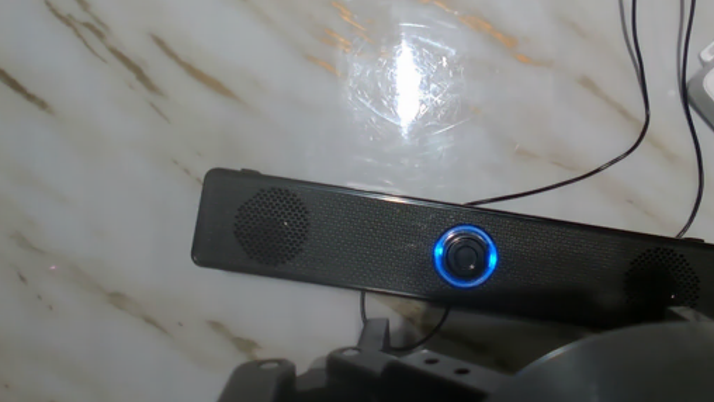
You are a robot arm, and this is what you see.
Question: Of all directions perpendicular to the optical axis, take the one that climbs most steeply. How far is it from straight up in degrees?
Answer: 83°.

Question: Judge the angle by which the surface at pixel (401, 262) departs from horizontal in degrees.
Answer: 1°.

